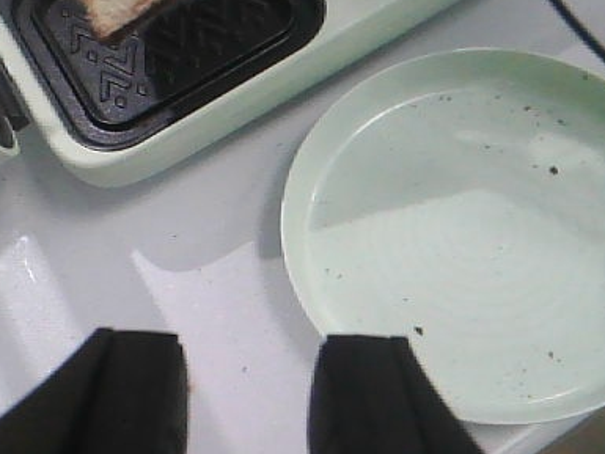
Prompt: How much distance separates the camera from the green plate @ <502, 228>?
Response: 370 millimetres

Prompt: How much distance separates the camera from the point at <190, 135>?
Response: 356 millimetres

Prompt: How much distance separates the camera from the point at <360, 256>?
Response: 370 millimetres

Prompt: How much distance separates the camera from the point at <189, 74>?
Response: 359 millimetres

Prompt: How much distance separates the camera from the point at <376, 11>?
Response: 365 millimetres

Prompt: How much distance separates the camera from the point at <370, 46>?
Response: 387 millimetres

